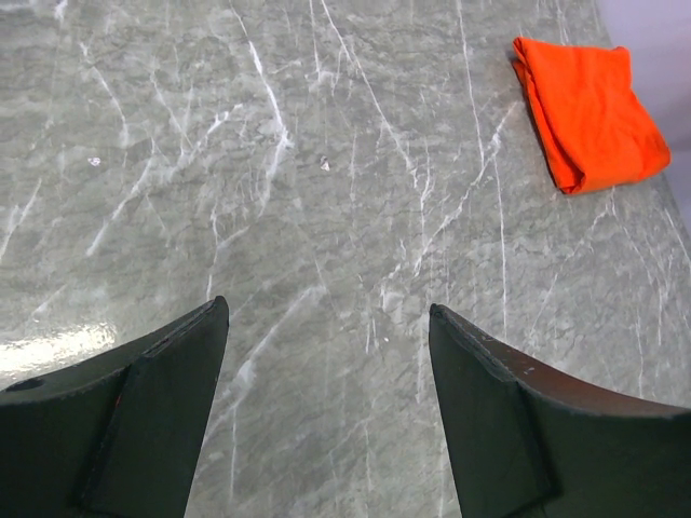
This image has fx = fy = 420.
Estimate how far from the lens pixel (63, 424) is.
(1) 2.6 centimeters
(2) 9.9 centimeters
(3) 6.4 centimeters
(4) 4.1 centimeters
3
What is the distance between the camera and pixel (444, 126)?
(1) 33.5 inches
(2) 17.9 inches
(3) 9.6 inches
2
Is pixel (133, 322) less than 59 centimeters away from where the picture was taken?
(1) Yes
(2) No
1
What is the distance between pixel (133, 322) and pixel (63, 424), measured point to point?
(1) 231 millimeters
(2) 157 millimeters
1
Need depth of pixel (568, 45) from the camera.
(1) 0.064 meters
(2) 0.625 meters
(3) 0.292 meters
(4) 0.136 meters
2
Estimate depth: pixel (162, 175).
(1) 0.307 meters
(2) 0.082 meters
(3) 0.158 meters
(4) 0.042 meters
1
